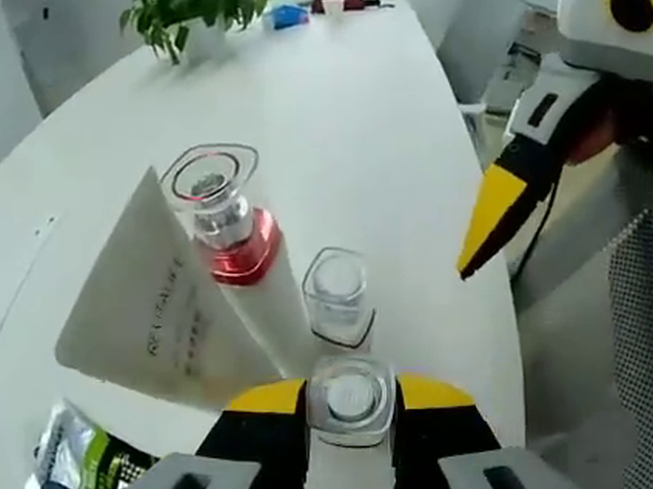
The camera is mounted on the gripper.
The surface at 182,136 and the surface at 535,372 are 22 inches apart.
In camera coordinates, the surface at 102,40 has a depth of 73 inches.
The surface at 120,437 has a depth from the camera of 8 inches.
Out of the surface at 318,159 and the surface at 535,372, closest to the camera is the surface at 535,372.
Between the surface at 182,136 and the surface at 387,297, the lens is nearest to the surface at 387,297.
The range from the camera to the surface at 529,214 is 5 inches.
